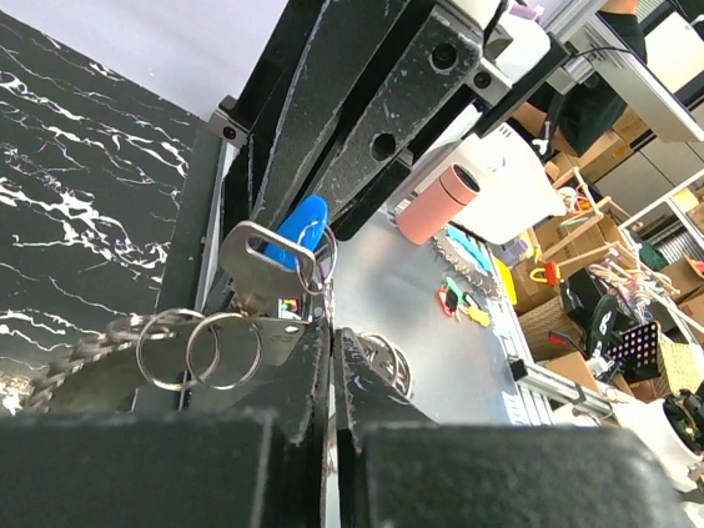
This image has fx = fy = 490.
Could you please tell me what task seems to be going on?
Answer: Handling keys on metal rings
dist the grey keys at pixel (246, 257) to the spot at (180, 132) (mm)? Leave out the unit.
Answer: 523
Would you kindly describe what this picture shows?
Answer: A dark gripper is close to metal rings and a key with a blue part, with a black marbled surface on the left and a grey table, a pinkish-orange cylinder and a cluttered room on the right.
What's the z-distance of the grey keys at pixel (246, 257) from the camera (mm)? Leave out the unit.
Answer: 148
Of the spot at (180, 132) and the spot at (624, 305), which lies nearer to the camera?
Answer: spot at (180, 132)
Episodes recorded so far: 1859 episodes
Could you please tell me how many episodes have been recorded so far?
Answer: So far, 1859 episodes have been recorded.
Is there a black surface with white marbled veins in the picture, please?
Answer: Yes, there is a black surface with white marbled veins on the left.
